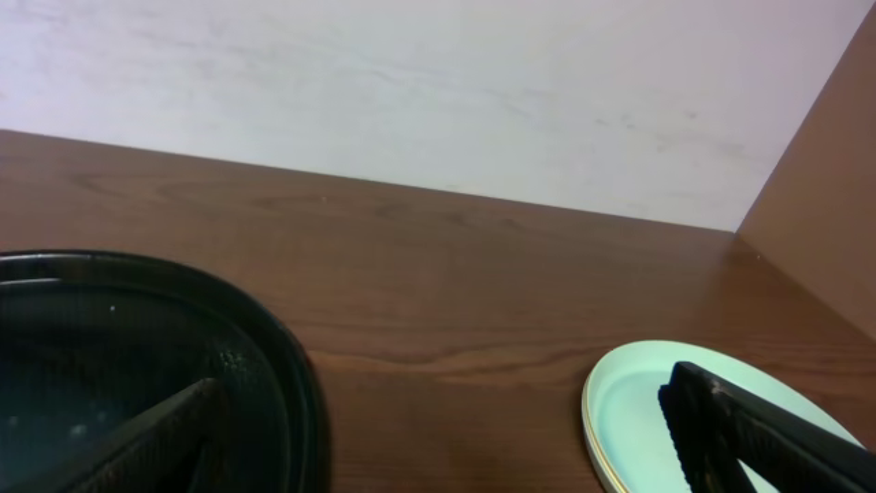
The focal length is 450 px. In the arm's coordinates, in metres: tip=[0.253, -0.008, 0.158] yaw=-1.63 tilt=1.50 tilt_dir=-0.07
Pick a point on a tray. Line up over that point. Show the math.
Tray: pixel (137, 315)
Spot straight below the gripper: below the image
Offset right in the image ≈ -0.189 m
Offset up in the image ≈ 0.184 m
Image right, in the arm's axes = (cos(yaw), sin(yaw)) = (cos(-1.63), sin(-1.63)) = (-0.059, -0.998)
Image up, in the arm's axes = (-sin(yaw), cos(yaw)) = (0.998, -0.059)
Move = offset right × image right + offset up × image up = -0.189 × (-0.059, -0.998) + 0.184 × (0.998, -0.059) = (0.195, 0.178) m
Target = tip + move = (0.253, -0.008) + (0.195, 0.178) = (0.448, 0.170) m
Distance to move = √(0.195² + 0.178²) = 0.264 m
Lined up before the move (within 0.02 m)? 0.264 ≥ 0.02, so no
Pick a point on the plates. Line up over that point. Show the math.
Plates: pixel (637, 397)
Spot straight below the gripper: below the image
Offset right in the image ≈ 0.180 m
Offset up in the image ≈ 0.169 m
Image right, in the arm's axes = (cos(yaw), sin(yaw)) = (cos(-1.63), sin(-1.63)) = (-0.059, -0.998)
Image up, in the arm's axes = (-sin(yaw), cos(yaw)) = (0.998, -0.059)
Move = offset right × image right + offset up × image up = 0.180 × (-0.059, -0.998) + 0.169 × (0.998, -0.059) = (0.158, -0.190) m
Target = tip + move = (0.253, -0.008) + (0.158, -0.190) = (0.411, -0.198) m
Distance to move = √(0.158² + (-0.190)²) = 0.247 m
Lined up before the move (within 0.02 m)? 0.247 ≥ 0.02, so no
